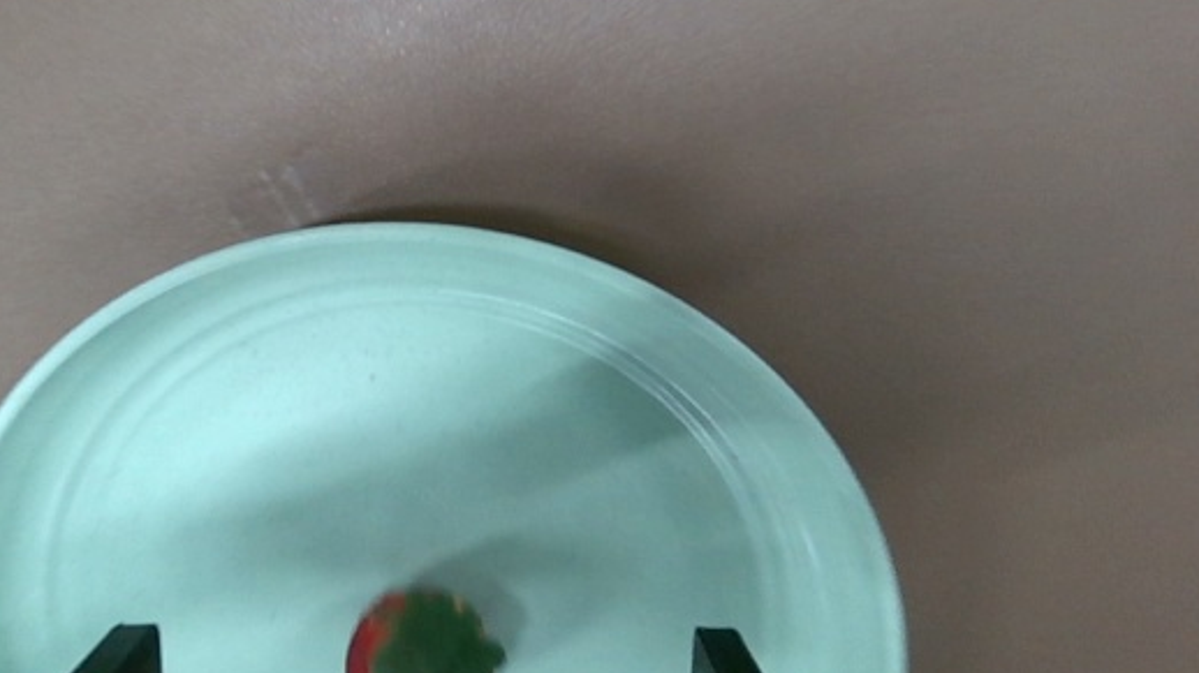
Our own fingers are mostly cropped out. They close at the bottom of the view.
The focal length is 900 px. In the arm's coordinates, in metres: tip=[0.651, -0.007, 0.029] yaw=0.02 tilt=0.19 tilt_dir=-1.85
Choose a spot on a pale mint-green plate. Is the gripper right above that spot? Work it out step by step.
Pale mint-green plate: at (318, 419)
Going straight down, the gripper lands at: (447, 552)
Gap right in the image ≈ -0.027 m
Gap up in the image ≈ 0.031 m
Image right, in the arm's axes = (cos(yaw), sin(yaw)) = (cos(0.02), sin(0.02)) = (1.000, 0.020)
Image up, in the arm's axes = (-sin(yaw), cos(yaw)) = (-0.020, 1.000)
Move = gap right × image right + gap up × image up = -0.027 × (1.000, 0.020) + 0.031 × (-0.020, 1.000) = (-0.028, 0.030) m
Target = tip + move = (0.651, -0.007) + (-0.028, 0.030) = (0.623, 0.023) m
Length of the move = √((-0.028)² + 0.030²) = 0.041 m
Lined up (within 0.02 m)? 0.041 ≥ 0.02, so no
